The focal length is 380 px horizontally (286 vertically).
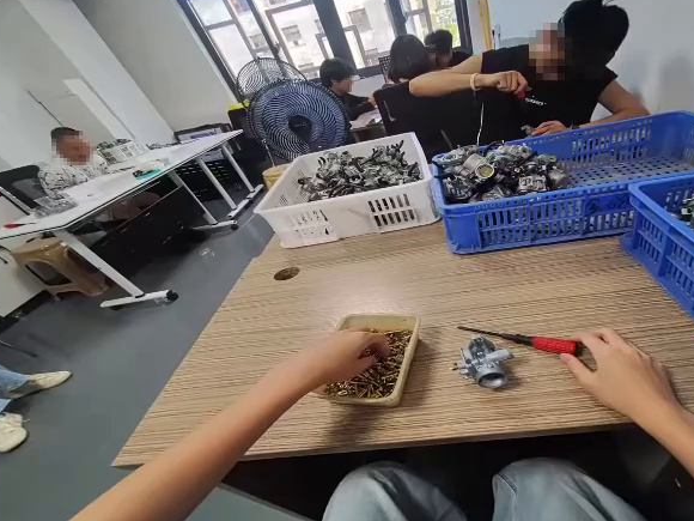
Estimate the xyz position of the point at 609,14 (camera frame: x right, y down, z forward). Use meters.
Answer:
(0.677, -0.834, 0.929)

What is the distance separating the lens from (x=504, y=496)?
1.765 ft

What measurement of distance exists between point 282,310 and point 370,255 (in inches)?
10.57

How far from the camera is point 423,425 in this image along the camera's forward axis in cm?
42.4

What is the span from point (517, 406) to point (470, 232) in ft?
1.376

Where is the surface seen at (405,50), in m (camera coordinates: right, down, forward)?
(0.288, -1.297, 1.847)

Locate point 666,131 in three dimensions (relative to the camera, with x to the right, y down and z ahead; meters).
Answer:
(0.769, -0.412, 0.823)

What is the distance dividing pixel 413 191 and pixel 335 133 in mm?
1122

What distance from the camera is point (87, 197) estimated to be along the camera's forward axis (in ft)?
7.678

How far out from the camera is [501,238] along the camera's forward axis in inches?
27.58

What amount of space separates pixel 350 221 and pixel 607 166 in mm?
693

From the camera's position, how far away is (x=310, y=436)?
1.473 feet

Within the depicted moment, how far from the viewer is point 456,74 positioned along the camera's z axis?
1206mm

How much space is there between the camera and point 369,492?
1.852 ft

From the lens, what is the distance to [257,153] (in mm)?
4396

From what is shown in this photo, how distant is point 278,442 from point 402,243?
1.954 ft

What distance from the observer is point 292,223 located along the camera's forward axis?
3.165 ft
